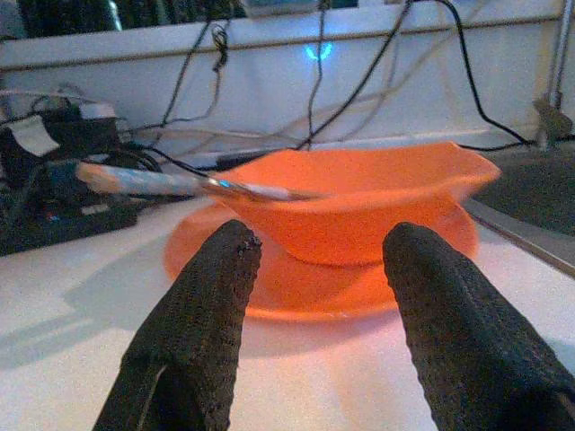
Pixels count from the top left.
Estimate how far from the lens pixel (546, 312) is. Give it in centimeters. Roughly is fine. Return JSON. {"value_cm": 19}
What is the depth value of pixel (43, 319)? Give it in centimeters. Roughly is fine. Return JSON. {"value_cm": 22}
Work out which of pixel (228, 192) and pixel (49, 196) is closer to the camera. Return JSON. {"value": "pixel (228, 192)"}
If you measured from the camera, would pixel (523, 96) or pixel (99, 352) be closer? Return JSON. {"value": "pixel (99, 352)"}
